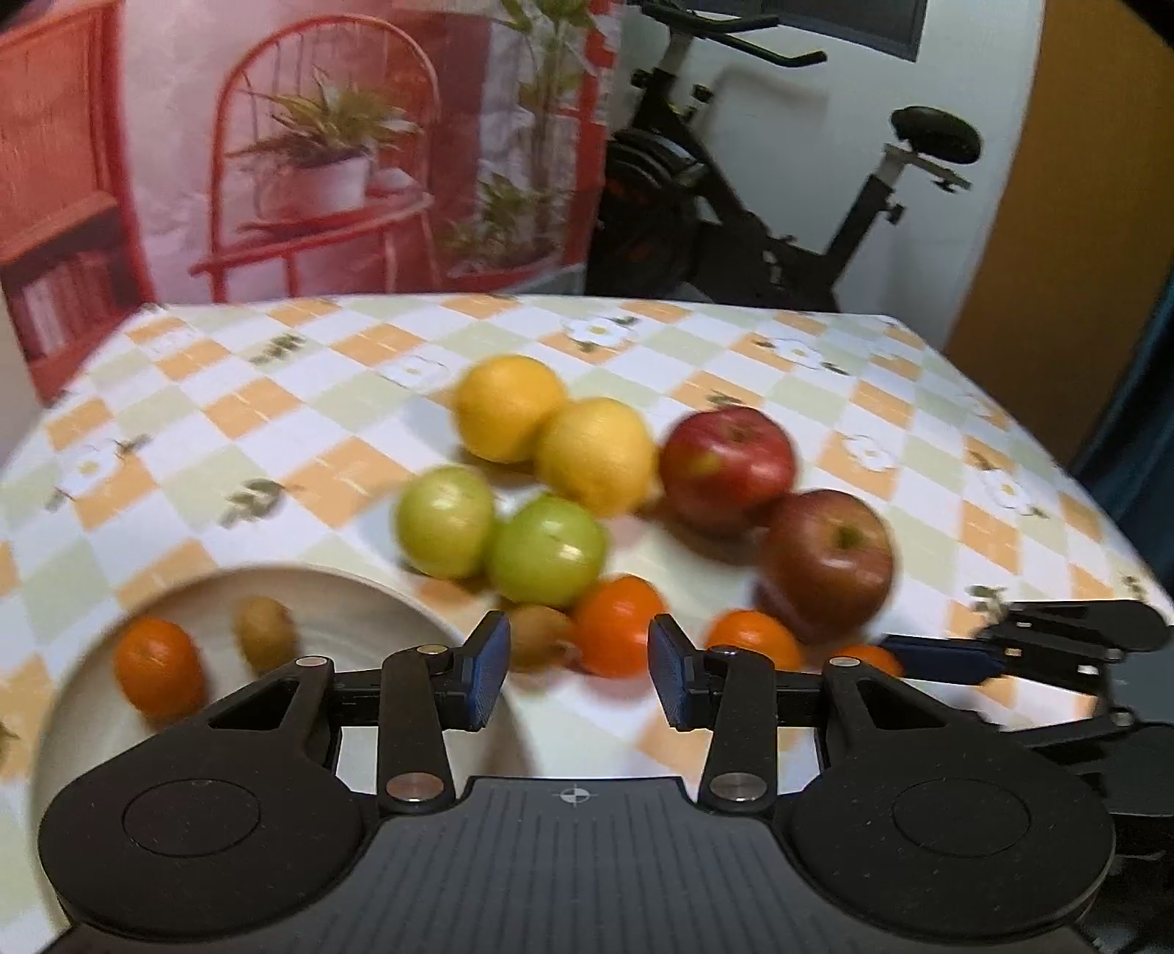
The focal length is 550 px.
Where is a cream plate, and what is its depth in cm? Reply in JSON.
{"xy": [345, 609], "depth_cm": 19.6}
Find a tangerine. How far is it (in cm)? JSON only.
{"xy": [617, 635], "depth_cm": 19.4}
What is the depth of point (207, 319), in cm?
40.2
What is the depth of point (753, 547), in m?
0.272
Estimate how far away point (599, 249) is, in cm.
139.3
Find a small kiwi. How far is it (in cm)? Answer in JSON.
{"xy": [540, 637], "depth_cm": 19.6}
